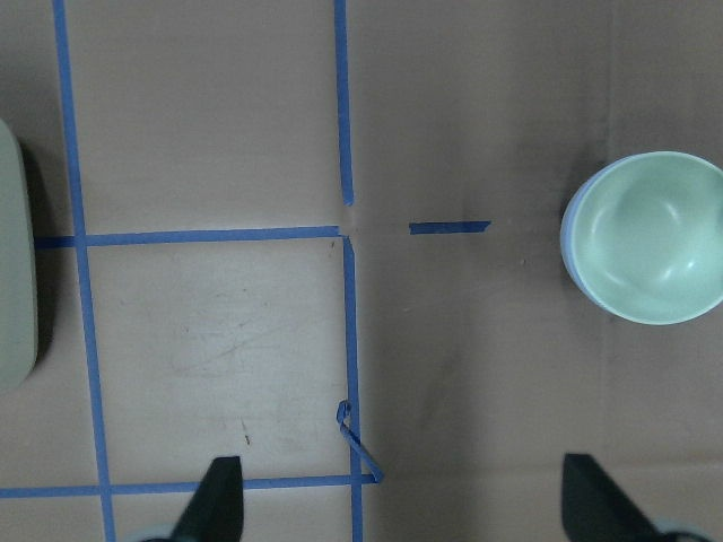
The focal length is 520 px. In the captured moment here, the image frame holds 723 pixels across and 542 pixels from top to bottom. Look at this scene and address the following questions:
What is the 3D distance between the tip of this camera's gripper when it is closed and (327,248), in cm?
32.9

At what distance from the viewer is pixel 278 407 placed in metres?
0.494

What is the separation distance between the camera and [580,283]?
0.435 metres

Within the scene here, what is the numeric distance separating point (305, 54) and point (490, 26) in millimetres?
164

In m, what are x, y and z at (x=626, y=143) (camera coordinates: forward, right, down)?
(0.473, 0.236, -0.115)

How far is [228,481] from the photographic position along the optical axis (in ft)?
0.430

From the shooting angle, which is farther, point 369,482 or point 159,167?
point 369,482

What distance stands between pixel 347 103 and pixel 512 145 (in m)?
0.152

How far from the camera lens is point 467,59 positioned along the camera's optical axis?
1.506 ft

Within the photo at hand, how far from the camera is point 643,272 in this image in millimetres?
474

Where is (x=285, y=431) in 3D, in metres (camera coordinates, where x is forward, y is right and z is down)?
(0.497, -0.077, 0.154)

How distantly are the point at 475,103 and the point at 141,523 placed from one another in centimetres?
50.6

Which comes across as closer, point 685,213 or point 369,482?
point 685,213

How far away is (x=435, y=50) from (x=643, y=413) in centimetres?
39.4

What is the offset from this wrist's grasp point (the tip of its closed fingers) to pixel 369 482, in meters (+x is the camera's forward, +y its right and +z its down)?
(0.345, -0.008, 0.147)

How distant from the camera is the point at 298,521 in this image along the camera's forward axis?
509mm

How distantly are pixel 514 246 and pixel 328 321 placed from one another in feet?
0.607

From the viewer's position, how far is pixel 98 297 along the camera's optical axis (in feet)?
1.565

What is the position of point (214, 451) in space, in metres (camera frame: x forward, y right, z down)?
(0.498, -0.145, 0.173)

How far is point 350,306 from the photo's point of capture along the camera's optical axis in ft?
1.586

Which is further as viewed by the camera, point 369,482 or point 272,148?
point 369,482

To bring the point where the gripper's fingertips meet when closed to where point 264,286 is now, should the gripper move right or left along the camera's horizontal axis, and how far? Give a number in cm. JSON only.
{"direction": "left", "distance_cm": 10.5}

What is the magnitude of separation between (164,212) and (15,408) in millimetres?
235

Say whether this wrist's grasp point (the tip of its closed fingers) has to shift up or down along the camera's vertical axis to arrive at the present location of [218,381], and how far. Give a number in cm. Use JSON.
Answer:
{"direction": "down", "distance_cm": 4.5}

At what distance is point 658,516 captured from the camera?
0.517 m
